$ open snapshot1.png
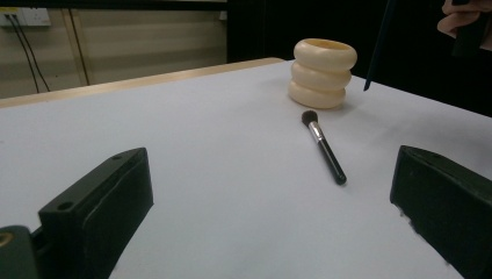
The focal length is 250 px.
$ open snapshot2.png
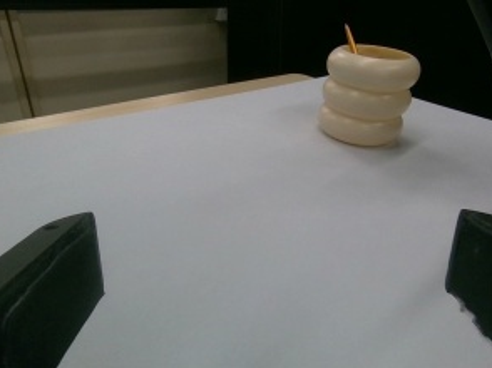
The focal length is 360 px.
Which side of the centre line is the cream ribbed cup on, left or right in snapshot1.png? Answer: right
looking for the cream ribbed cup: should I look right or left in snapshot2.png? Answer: right
